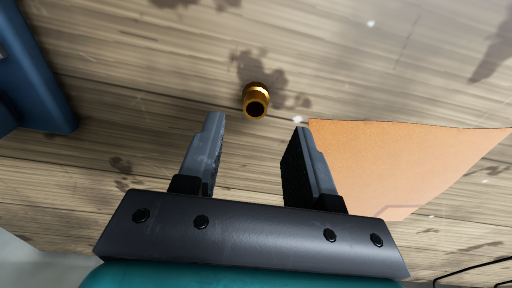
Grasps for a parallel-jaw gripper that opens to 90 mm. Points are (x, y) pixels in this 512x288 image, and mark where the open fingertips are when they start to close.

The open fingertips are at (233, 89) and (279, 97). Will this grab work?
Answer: Yes

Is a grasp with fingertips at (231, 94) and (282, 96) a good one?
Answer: Yes

